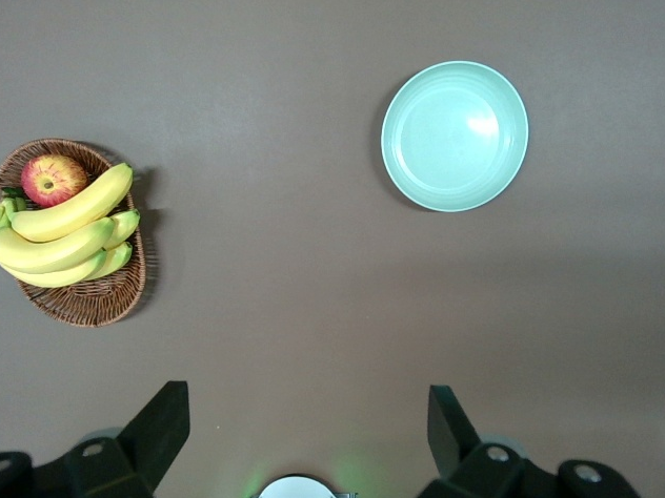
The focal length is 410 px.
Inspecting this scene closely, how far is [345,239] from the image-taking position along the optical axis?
0.61 meters

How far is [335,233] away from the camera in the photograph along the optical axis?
61.3 centimetres

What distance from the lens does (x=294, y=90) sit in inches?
22.42

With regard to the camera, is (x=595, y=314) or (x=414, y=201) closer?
(x=414, y=201)

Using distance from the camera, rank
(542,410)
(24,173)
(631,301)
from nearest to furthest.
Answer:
1. (24,173)
2. (631,301)
3. (542,410)

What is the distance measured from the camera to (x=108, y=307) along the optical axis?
63.1 centimetres

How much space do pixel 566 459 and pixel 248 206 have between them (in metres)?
0.68

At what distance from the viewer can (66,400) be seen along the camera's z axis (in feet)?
2.27

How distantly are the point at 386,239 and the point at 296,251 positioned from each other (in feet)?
0.45

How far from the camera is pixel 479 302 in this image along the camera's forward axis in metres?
0.63

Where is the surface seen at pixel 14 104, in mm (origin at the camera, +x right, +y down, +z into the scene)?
(-455, -207, 584)

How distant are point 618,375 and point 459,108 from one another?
50.2cm

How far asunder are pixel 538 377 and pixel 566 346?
6.8 centimetres

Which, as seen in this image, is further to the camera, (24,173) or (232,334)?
(232,334)

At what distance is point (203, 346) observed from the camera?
0.66 m

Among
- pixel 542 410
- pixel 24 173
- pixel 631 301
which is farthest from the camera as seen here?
pixel 542 410

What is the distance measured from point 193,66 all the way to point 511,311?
1.946ft

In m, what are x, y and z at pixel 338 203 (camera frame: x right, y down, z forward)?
(0.009, -0.067, 0.603)

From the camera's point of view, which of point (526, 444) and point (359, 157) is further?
point (526, 444)

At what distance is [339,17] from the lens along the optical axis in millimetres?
547

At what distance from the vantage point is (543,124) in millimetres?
568

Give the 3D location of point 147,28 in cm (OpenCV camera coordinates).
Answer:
(-25.2, -30.1, 55.7)

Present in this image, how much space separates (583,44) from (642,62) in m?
0.08
